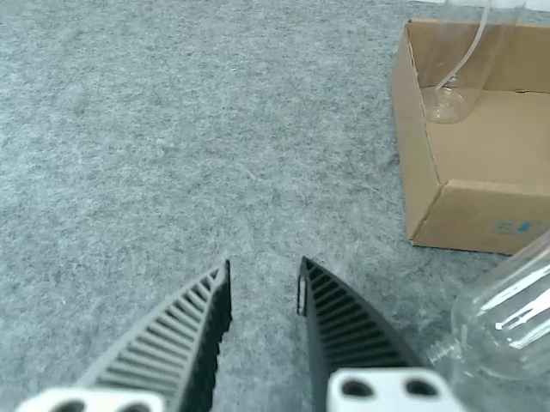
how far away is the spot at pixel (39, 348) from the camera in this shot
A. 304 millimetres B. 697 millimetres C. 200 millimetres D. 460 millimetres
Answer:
C.
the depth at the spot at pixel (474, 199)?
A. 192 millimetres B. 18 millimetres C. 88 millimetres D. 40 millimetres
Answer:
A.
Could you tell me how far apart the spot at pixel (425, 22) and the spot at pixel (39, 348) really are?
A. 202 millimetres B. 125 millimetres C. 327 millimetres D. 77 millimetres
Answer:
C.
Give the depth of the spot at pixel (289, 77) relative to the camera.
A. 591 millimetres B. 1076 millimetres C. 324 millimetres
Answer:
C.
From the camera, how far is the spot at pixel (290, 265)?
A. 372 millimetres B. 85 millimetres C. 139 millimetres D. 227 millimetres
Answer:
D.
